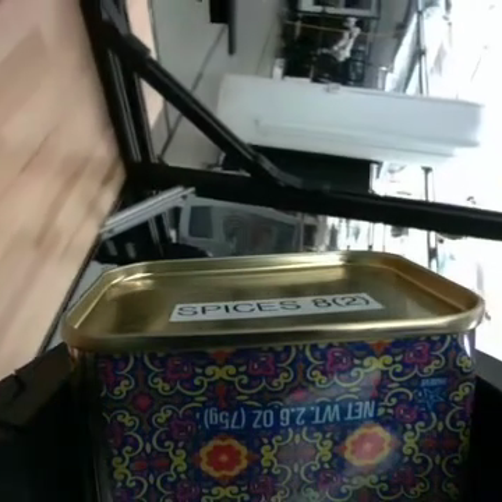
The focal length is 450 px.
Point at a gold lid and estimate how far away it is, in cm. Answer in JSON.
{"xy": [350, 294], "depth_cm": 8.2}
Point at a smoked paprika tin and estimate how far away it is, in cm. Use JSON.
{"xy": [276, 367], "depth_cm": 6.6}
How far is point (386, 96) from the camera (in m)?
4.29
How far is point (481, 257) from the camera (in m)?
3.99
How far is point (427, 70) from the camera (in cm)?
486.0
